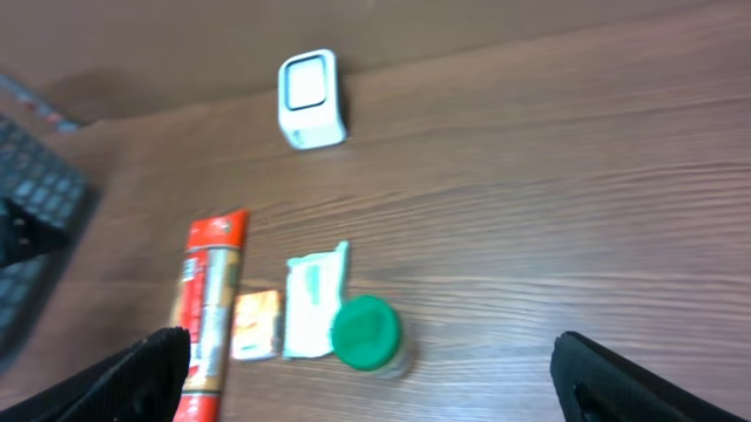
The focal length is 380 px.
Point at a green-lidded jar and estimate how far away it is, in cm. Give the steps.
Pixel: (371, 344)
Endpoints: (359, 369), (390, 307)
Apparent size = √((390 − 359)² + (369 − 307)²) = 69 px
Actual size ≈ 5.9 cm
Depth = focal length × actual size ÷ apparent size = 380 × 5.9 ÷ 69 = 32.5 cm
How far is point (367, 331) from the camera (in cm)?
34.2
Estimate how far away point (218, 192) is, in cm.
61.8
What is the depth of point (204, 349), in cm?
44.6
